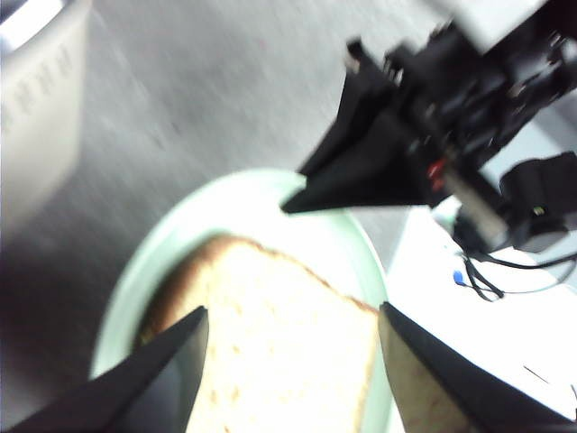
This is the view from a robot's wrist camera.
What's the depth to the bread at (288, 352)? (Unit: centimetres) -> About 19.9cm
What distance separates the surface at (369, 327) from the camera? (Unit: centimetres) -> About 23.0cm
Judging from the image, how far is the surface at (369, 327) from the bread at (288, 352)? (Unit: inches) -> About 2.1in
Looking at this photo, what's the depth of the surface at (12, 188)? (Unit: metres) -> About 0.231m
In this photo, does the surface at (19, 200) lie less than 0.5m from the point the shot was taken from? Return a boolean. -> True
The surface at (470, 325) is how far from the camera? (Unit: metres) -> About 0.464m
